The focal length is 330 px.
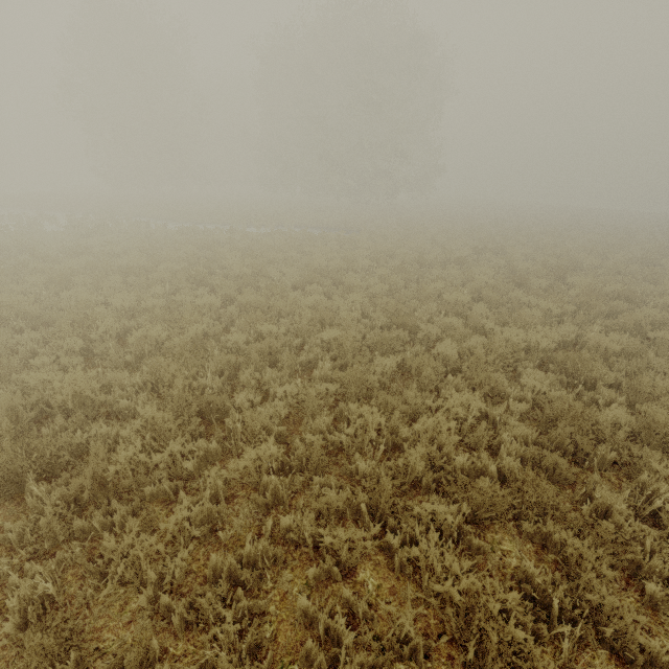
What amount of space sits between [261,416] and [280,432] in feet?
1.14

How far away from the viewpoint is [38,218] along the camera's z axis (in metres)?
23.3

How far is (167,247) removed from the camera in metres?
15.0

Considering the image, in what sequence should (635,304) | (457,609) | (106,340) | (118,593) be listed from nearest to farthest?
(457,609) → (118,593) → (106,340) → (635,304)

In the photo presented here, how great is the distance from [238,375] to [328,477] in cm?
281

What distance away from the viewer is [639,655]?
8.40 feet

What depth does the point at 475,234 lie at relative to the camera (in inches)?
779

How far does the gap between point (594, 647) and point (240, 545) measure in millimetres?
3189

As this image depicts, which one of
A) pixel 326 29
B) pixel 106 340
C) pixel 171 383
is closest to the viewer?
pixel 171 383

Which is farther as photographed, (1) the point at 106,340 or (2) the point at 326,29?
(2) the point at 326,29

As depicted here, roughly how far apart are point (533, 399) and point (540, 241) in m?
15.6

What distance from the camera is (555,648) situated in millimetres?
2746

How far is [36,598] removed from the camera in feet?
9.12

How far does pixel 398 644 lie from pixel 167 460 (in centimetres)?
302

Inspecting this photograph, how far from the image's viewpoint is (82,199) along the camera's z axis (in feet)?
112

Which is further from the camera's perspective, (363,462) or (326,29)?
(326,29)

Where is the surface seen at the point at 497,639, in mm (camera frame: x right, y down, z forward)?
(1081, 2026, 2225)

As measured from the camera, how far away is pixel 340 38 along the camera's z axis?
92.9 feet

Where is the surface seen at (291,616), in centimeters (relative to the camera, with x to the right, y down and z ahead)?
(-38, 244, 289)

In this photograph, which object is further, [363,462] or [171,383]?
[171,383]

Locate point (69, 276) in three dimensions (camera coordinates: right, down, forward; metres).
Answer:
(-8.19, -1.79, 10.34)
